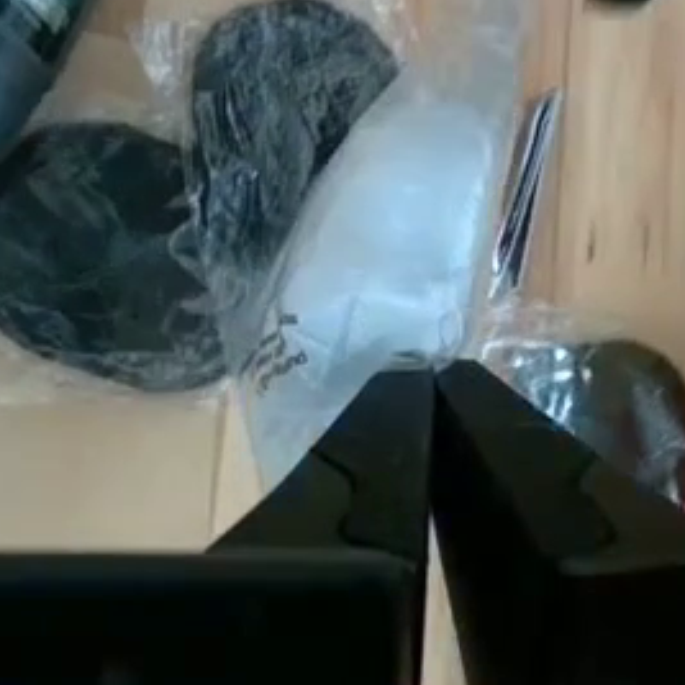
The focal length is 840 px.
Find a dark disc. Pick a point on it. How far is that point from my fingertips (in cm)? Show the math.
Where the fingertips would meet: at (433, 384), depth ≈ 10.9 cm
Dark disc: at (78, 247), depth ≈ 24.8 cm
Ahead = object depth - fingertip depth = 24.8 - 10.9 = 13.9 cm
Right of the fingertips ≈ -9.2 cm
Down from the fingertips ≈ -1.7 cm
Distance = √(ahead² + right² + down²) = √(13.9² + (-9.2)² + (-1.7)²) = 16.8 cm
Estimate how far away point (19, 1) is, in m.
0.221
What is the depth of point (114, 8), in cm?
26.6
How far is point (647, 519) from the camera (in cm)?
6.3
